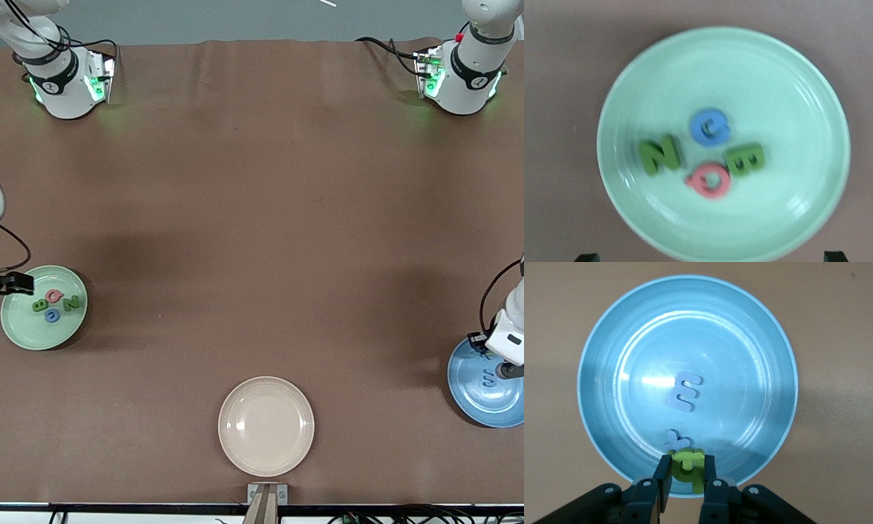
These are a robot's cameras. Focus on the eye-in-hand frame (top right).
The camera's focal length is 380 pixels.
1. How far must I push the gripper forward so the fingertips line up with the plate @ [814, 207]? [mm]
147
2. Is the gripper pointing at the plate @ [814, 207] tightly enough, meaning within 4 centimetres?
no
